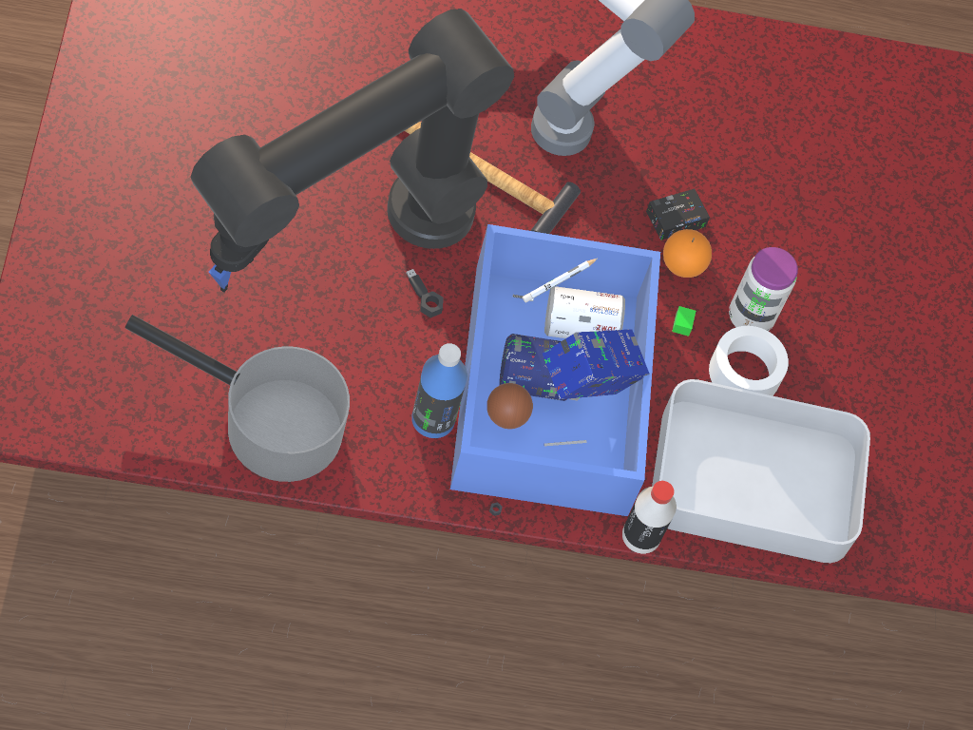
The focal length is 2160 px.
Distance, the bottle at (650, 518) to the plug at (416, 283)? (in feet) 1.8 ft.
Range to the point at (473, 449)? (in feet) 9.8 ft.
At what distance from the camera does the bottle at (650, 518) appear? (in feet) 9.8 ft.
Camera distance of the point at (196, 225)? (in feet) 10.7 ft.
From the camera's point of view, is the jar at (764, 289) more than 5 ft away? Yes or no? Yes.
